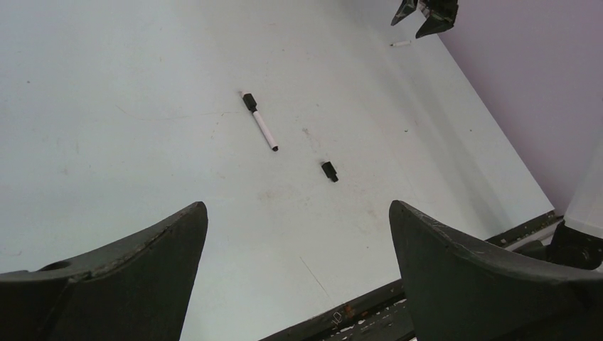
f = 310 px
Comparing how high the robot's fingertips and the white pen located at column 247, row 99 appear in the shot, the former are lower.
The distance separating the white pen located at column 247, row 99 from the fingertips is 366 millimetres.
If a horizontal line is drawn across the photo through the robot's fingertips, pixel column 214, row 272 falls below it.
